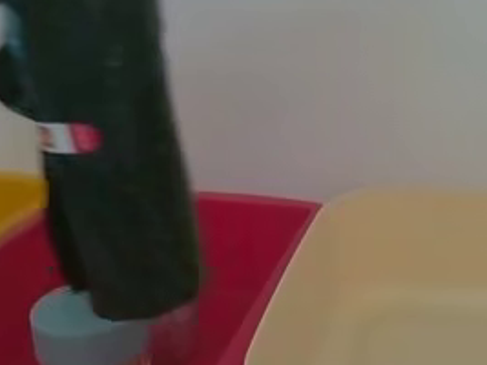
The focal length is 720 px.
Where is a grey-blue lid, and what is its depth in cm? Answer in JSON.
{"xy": [73, 342], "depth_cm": 30.9}
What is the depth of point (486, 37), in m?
0.471
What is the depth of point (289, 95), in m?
0.521
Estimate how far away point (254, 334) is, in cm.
30.8
